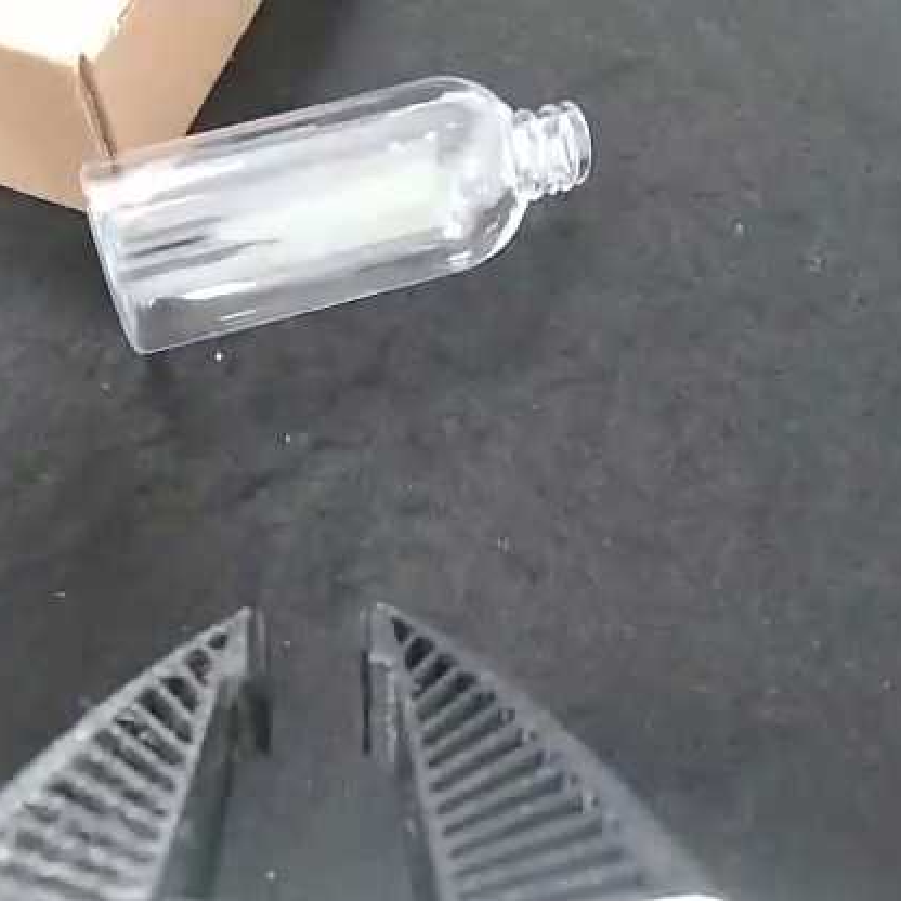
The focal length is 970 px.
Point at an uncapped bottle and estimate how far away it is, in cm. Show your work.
Pixel: (317, 204)
Edge pixels: (102, 261), (590, 139)
Size in the image = √((590 − 102)² + (261 − 139)²) = 503 px
True size ≈ 11.1 cm
Depth = focal length × true size ÷ size in the image = 970 × 11.1 ÷ 503 = 21.4 cm
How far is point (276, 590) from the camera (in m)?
0.208
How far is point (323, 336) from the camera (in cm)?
23.2
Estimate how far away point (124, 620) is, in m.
0.206
